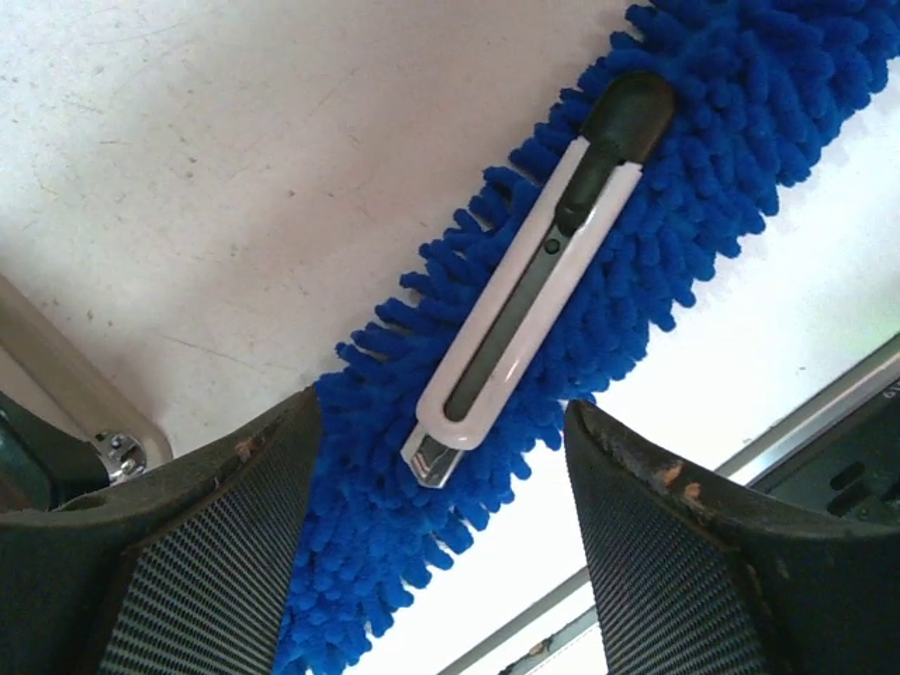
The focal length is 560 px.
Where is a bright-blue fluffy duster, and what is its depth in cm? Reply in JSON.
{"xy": [769, 76], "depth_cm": 19.7}
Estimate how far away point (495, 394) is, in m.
0.20
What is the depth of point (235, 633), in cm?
9.0
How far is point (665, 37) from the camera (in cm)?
21.3
